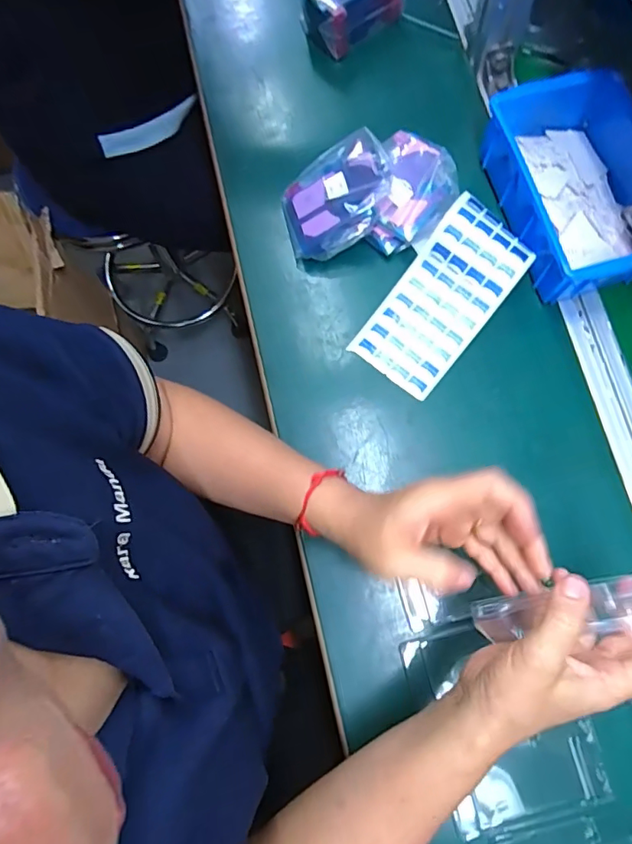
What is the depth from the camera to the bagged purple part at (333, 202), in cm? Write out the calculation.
Edge pixels: (367, 129), (298, 261)
True span parallel to the image plane ≈ 14.7 cm
Apparent span = √((367 - 298)² + (261 - 129)²) = 149 px
Focal length ≈ 510 px
Distance = focal length × true span / apparent span = 510 × 14.7 / 149 = 50.3 cm
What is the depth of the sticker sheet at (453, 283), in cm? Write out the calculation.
Edge pixels: (502, 223), (387, 378)
True span parallel to the image plane ≈ 18.2 cm
Apparent span = √((502 - 387)² + (378 - 223)²) = 193 px
Distance = focal length × true span / apparent span = 510 × 18.2 / 193 = 48.1 cm
